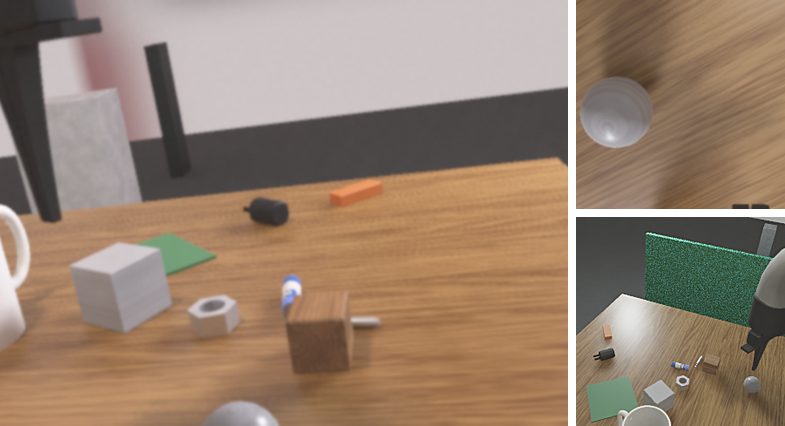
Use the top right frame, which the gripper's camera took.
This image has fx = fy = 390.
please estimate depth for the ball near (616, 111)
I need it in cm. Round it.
Approx. 22 cm.
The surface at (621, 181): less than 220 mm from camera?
No.
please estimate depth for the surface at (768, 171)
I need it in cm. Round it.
Approx. 27 cm.
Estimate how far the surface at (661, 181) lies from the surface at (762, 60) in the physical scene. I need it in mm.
Approx. 114 mm.
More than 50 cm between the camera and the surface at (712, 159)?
No.
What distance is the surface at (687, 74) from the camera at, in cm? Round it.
Approx. 25 cm.
